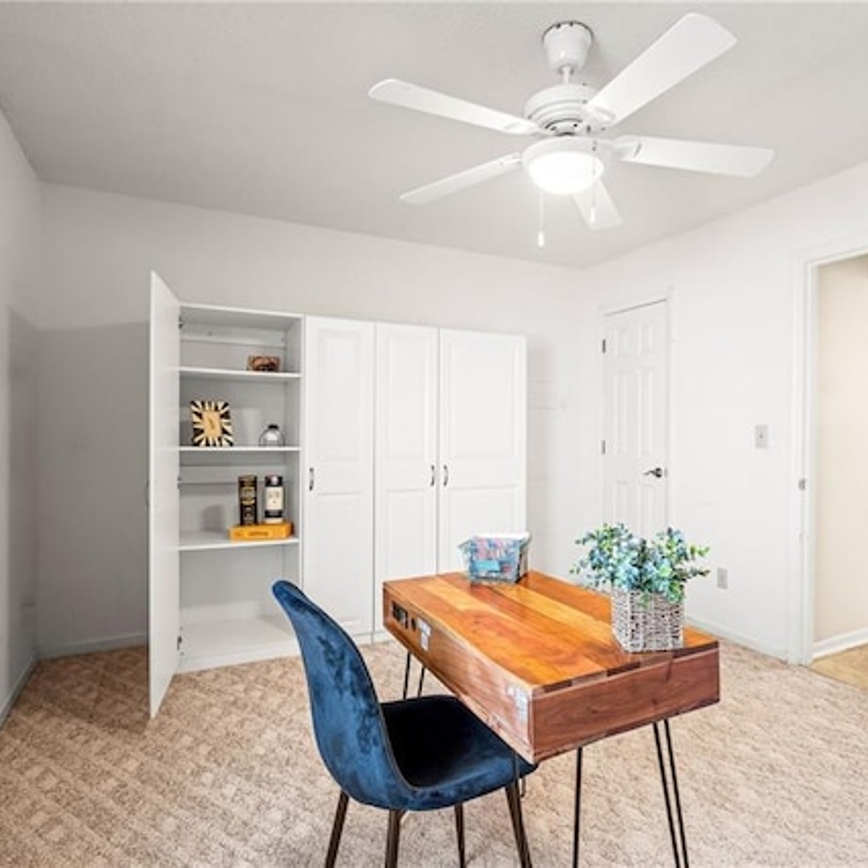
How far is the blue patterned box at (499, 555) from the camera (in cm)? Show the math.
Edge pixels: (459, 547), (528, 547)
Real size: about 22.8 cm
Apparent size = 528 - 459 = 69 px
Focal length: about 630 px
Distance = focal length * real size / apparent size = 630 * 22.8 / 69 = 208.2 cm
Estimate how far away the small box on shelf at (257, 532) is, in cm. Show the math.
Edge pixels: (228, 534), (293, 529)
Real size: about 36.1 cm
Apparent size = sqrt((293 - 228)^2 + (534 - 529)^2) = 65 px
Distance = focal length * real size / apparent size = 630 * 36.1 / 65 = 349.9 cm
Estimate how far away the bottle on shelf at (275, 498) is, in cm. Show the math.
Edge pixels: (273, 474), (273, 522)
Real size: about 27.8 cm
Apparent size = 522 - 474 = 48 px
Distance = focal length * real size / apparent size = 630 * 27.8 / 48 = 364.9 cm
